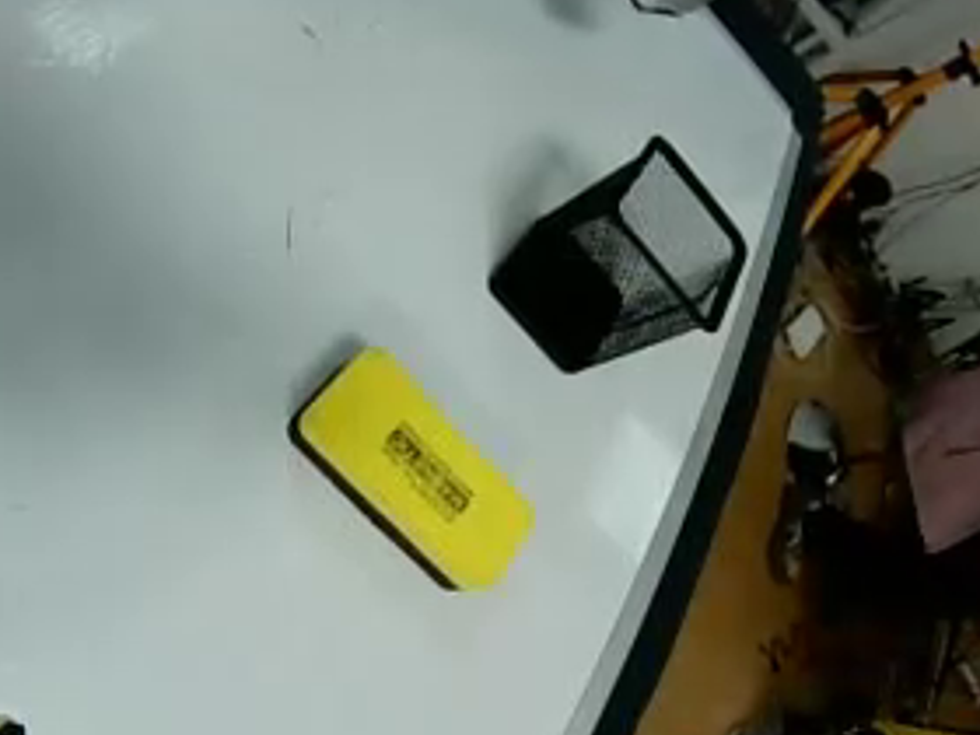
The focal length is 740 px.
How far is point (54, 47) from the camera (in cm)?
28.0
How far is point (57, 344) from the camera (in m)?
0.261
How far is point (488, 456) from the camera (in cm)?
35.8
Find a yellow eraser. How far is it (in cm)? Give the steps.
Pixel: (372, 428)
Endpoints: (327, 383), (505, 561)
Size in the image = sqrt((505 - 327)**2 + (561 - 383)**2) = 252 px
True size ~ 10.9 cm
Depth = focal length * true size / size in the image = 740 * 10.9 / 252 = 32.0 cm
